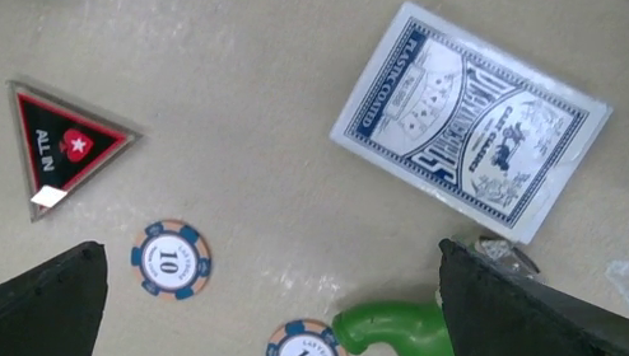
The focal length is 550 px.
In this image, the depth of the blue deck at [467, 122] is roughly twenty-three centimetres.
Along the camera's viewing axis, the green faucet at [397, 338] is twenty-four centimetres out.
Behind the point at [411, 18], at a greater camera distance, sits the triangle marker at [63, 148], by three centimetres.
